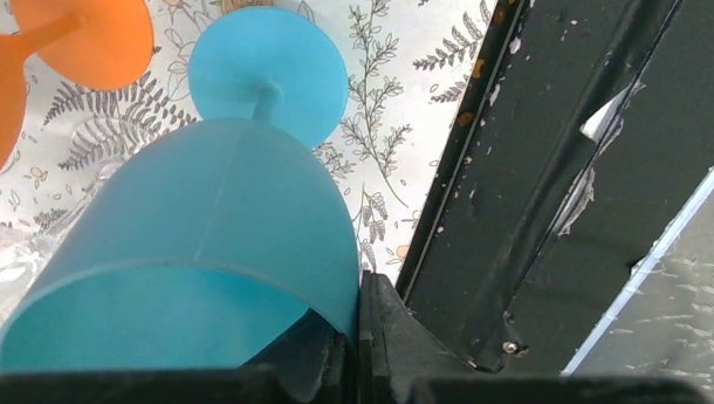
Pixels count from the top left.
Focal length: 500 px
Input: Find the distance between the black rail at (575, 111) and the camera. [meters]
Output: 0.249 meters.
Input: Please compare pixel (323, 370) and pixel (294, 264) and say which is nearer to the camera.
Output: Pixel (323, 370).
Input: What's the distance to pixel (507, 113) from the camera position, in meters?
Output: 0.255 meters.
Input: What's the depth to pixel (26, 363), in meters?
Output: 0.109 meters.
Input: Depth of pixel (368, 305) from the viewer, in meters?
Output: 0.113 meters.
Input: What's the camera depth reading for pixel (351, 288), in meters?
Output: 0.114 meters.
